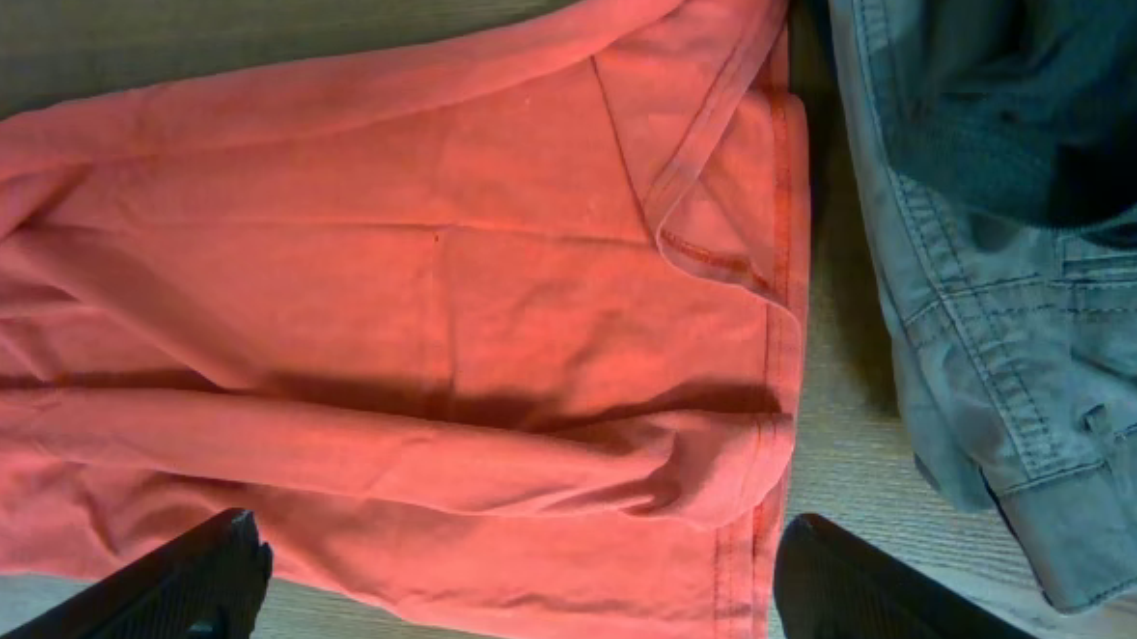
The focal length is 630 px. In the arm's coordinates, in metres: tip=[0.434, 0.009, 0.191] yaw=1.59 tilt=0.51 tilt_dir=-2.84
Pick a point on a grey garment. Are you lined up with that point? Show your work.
Grey garment: at (1012, 298)
Where the gripper would land: (589, 417)
Offset right in the picture ≈ 0.137 m
Offset up in the picture ≈ 0.046 m
Picture right, in the arm's axes = (cos(yaw), sin(yaw)) = (cos(1.59), sin(1.59)) = (-0.019, 1.000)
Picture up, in the arm's axes = (-sin(yaw), cos(yaw)) = (-1.000, -0.019)
Move = offset right × picture right + offset up × picture up = 0.137 × (-0.019, 1.000) + 0.046 × (-1.000, -0.019) = (-0.049, 0.136) m
Goal = tip + move = (0.434, 0.009) + (-0.049, 0.136) = (0.385, 0.145) m
Distance to move = √((-0.049)² + 0.136²) = 0.145 m
Lined up (within 0.02 m)? 0.145 ≥ 0.02, so no
